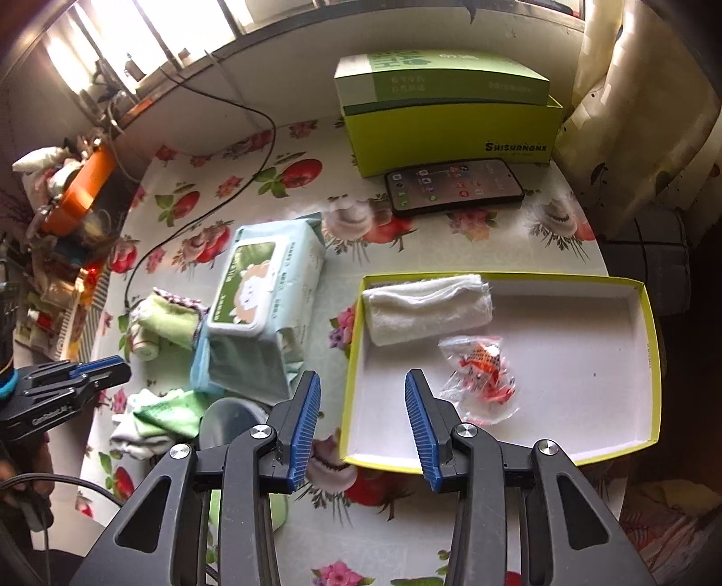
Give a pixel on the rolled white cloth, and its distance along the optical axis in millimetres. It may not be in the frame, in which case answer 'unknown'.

(427, 307), 217 mm

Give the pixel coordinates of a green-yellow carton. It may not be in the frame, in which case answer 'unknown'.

(451, 122)

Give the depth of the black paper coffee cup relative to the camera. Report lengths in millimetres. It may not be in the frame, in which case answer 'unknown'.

unknown

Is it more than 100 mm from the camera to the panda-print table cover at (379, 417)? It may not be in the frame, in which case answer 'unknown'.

unknown

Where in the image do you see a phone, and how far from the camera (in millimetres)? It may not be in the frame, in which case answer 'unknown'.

(454, 185), 289 mm

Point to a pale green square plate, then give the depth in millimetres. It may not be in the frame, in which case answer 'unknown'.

unknown

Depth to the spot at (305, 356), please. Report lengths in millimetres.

258

